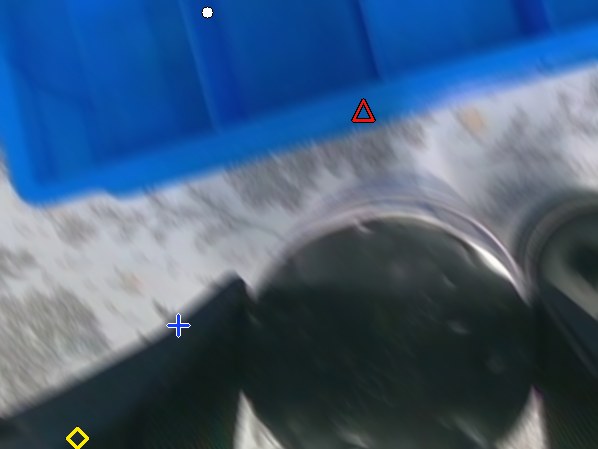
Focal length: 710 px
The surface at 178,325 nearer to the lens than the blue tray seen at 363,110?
yes

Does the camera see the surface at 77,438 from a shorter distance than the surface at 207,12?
yes

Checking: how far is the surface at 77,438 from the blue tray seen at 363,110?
Around 25 centimeters.

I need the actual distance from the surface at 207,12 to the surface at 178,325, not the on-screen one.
Somewhere around 30 centimeters.

